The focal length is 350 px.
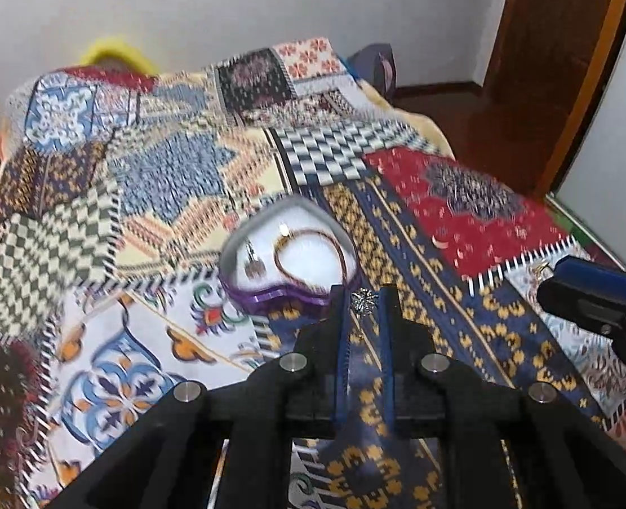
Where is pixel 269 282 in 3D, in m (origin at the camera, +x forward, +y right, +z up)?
(0.230, -0.029, -0.019)

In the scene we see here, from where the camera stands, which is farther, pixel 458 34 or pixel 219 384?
pixel 458 34

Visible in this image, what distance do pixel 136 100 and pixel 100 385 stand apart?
0.479m

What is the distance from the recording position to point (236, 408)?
2.80 inches

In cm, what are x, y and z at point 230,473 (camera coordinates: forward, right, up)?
(5.3, -1.6, -4.0)

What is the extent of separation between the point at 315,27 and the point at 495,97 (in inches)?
48.30

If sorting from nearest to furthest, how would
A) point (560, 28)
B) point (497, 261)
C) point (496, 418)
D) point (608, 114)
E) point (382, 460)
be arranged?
1. point (496, 418)
2. point (382, 460)
3. point (497, 261)
4. point (608, 114)
5. point (560, 28)

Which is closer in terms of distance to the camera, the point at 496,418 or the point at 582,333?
the point at 496,418

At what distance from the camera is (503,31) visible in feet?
4.850

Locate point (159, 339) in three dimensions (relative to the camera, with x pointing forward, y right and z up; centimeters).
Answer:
(22.4, -11.0, -6.2)

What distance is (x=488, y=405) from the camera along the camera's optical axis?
0.211ft

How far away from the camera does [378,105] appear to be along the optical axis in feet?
2.033

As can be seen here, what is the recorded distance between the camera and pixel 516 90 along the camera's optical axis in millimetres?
1572

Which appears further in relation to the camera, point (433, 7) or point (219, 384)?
point (433, 7)

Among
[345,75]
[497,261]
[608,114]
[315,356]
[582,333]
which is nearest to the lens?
[315,356]

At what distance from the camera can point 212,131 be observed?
0.372 metres

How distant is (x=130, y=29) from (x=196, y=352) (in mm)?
1310

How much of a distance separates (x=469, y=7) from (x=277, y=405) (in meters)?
2.113

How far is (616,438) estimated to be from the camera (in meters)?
0.148

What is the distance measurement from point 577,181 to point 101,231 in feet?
4.378

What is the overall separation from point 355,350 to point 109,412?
166 millimetres

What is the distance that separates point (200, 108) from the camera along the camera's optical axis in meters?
0.577

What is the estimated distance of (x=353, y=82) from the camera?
65.1 centimetres
